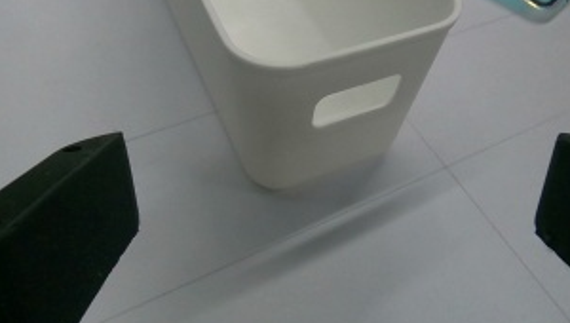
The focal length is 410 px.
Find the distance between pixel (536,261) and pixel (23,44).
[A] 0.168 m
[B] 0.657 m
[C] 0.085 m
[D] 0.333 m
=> [D] 0.333 m
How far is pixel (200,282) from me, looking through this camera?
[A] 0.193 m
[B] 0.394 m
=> [A] 0.193 m
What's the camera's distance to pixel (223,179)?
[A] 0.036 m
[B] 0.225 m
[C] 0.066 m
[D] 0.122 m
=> [B] 0.225 m
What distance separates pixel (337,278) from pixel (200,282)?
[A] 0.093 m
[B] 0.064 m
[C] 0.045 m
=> [B] 0.064 m
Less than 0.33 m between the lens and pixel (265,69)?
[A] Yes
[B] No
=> [A] Yes
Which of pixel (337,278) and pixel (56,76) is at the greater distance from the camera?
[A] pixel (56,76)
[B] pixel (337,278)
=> [A] pixel (56,76)
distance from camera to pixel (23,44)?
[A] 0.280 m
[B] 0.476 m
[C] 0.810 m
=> [A] 0.280 m
